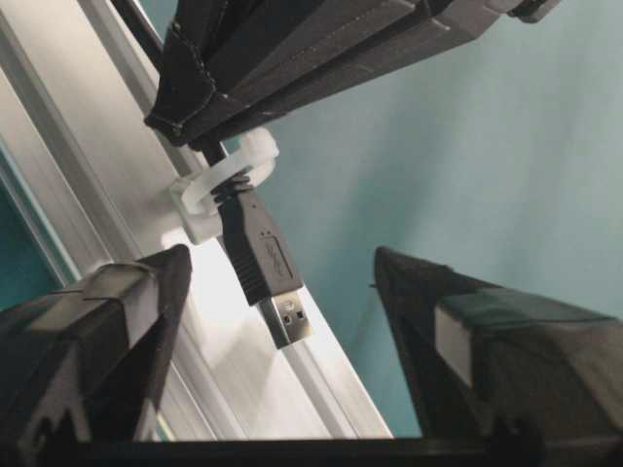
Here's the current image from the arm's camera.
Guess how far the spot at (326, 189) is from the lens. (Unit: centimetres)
About 23.4 cm.
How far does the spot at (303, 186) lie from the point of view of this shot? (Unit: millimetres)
About 229 mm.
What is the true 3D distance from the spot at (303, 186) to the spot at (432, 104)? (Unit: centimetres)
About 8.0 cm.
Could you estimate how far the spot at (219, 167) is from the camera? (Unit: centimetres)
About 14.8 cm.
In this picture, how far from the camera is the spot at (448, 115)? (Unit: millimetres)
About 273 mm.
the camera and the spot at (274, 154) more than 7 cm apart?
Yes.
